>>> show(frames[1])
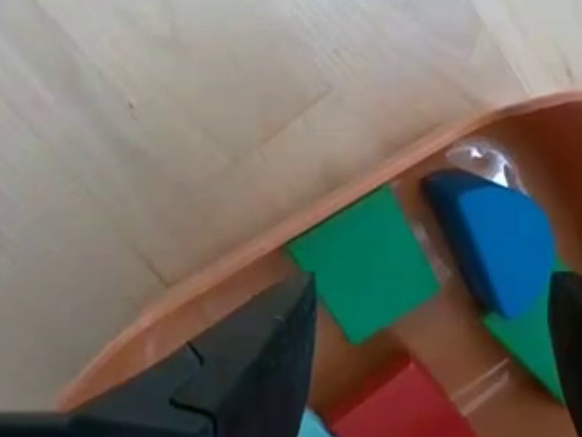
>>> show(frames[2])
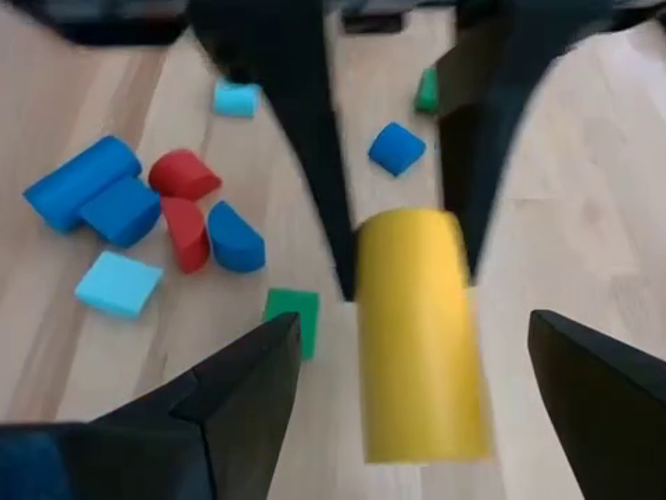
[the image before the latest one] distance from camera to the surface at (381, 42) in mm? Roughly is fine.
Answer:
164
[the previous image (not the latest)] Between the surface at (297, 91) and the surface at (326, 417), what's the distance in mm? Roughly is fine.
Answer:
93
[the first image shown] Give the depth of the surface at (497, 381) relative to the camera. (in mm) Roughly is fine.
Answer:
187
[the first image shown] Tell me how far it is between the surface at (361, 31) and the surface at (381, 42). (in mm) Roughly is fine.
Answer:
6
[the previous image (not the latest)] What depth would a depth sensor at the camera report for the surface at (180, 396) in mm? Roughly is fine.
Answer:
65
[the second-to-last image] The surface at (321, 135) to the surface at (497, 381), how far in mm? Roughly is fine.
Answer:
98
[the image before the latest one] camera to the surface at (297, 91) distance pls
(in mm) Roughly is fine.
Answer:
166
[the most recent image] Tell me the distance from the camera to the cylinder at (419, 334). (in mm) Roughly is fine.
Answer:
102
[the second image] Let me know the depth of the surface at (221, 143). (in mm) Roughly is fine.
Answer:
341
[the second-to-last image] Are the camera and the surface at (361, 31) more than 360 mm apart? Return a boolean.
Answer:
False
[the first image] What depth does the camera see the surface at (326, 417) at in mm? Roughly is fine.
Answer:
172
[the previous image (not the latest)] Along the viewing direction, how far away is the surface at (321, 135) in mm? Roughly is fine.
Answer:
170
